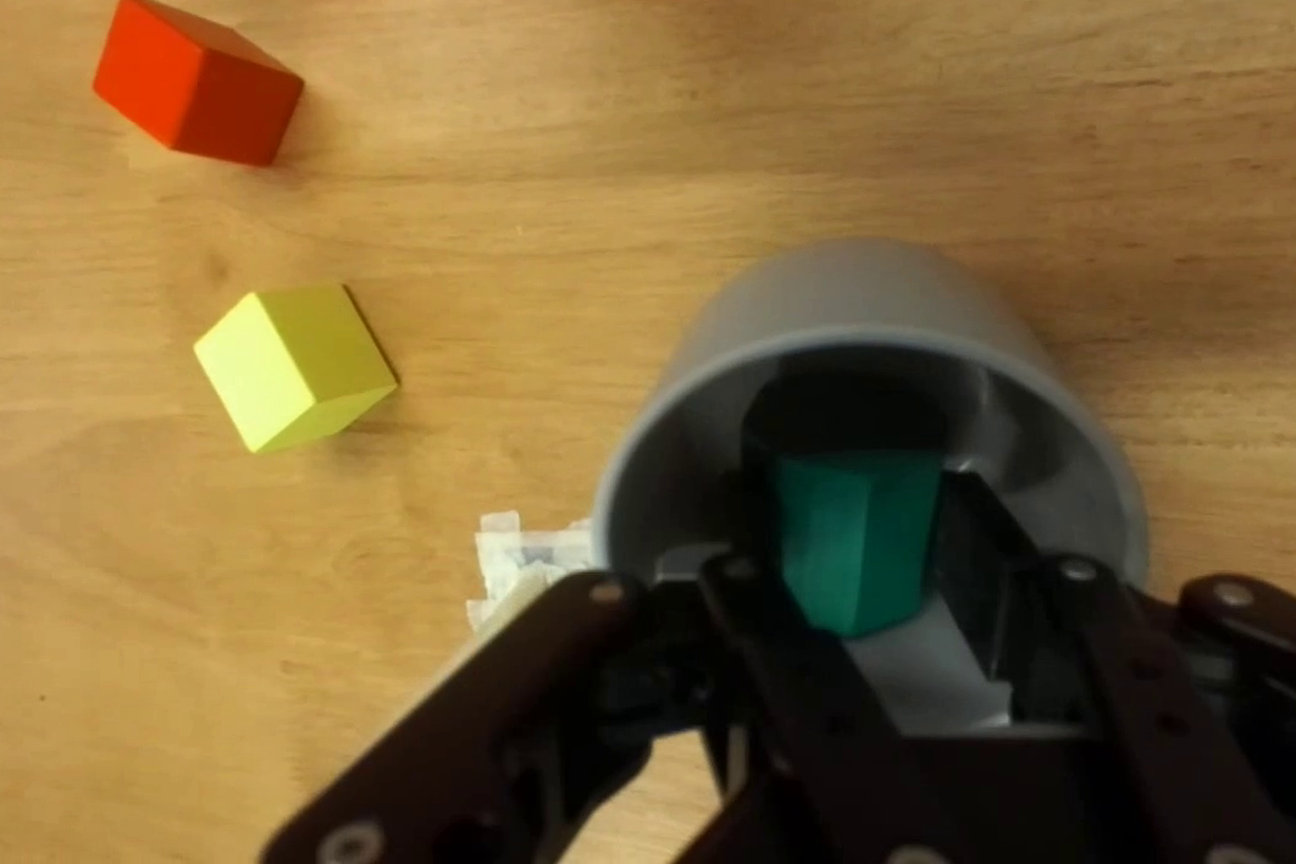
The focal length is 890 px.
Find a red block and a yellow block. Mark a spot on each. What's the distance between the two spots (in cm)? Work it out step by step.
Red block: pixel (198, 89), depth ≈ 22.5 cm
Yellow block: pixel (295, 370), depth ≈ 22.8 cm
Gap across the image ≈ 7.4 cm
Depth gap = 22.8 - 22.5 = 0.3 cm
Distance = √(gap across the image² + depth gap²) = √(7.4² + 0.3²) = 7.4 cm
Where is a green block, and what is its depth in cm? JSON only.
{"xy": [856, 547], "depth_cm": 15.5}
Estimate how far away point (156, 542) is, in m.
0.294
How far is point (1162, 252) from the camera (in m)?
0.180
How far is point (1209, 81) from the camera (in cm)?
17.4
